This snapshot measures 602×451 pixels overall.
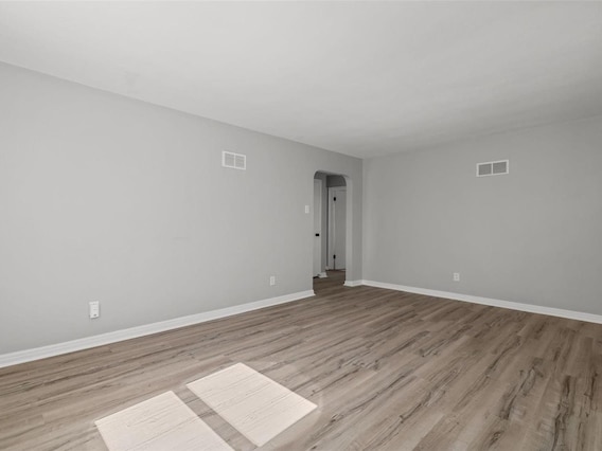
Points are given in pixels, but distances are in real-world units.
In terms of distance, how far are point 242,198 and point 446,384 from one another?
304cm

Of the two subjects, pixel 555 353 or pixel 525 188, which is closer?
pixel 555 353

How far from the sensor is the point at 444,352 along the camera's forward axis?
285 cm

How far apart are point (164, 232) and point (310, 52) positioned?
7.70 feet

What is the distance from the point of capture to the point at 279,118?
12.4 ft

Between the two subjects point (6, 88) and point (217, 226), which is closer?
point (6, 88)

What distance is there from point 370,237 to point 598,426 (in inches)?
173

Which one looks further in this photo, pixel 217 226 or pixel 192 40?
pixel 217 226

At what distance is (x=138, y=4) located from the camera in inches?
72.4

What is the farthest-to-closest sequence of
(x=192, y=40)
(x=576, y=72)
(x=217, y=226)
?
1. (x=217, y=226)
2. (x=576, y=72)
3. (x=192, y=40)

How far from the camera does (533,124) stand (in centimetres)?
408

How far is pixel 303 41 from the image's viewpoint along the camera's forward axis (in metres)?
2.22

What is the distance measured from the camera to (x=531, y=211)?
14.0 feet

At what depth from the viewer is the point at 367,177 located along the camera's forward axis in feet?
20.2

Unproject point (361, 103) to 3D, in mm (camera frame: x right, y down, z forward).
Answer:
(656, -1324, 3360)

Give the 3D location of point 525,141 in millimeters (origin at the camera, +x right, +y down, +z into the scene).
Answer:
(3069, -1155, 4292)

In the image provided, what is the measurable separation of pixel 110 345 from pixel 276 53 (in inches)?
118

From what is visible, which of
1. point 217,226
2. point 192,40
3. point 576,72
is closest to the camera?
point 192,40

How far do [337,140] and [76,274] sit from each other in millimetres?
3737

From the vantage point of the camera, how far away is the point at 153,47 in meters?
2.28

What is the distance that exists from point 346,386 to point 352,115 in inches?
115

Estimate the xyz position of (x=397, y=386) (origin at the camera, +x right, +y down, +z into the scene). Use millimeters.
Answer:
(691, 1155, 2223)

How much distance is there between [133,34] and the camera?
83.6 inches
